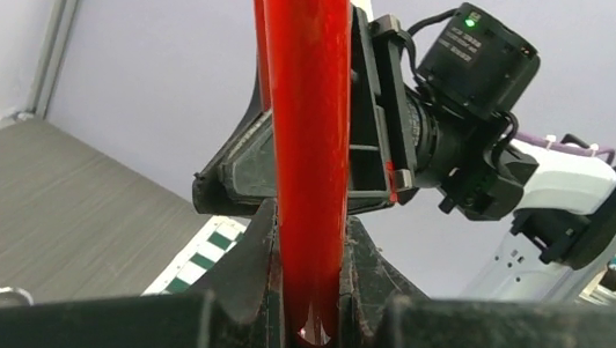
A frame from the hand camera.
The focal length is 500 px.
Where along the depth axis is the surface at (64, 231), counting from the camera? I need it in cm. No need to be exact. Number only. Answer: 74
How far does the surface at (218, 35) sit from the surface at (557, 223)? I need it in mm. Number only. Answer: 612
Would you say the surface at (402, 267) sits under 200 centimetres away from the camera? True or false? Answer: True
